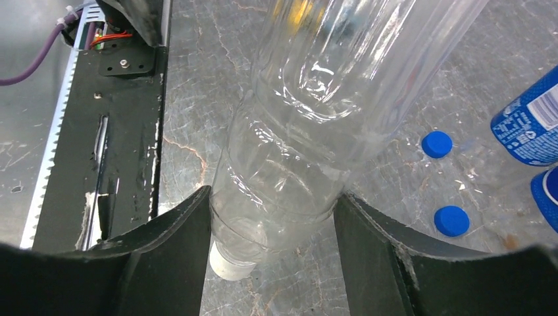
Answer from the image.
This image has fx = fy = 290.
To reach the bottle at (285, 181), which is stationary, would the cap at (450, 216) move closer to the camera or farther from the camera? closer
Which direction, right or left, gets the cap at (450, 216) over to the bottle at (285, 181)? left
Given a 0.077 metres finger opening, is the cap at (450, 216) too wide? nope
